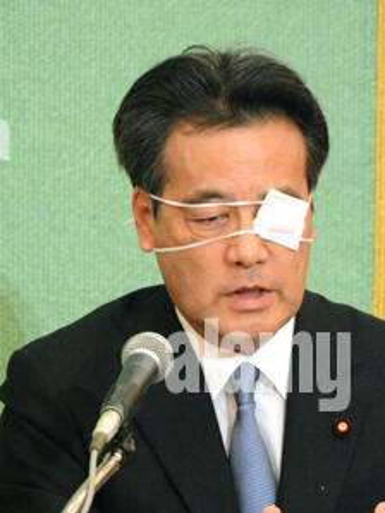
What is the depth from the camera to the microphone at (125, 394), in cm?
283.3
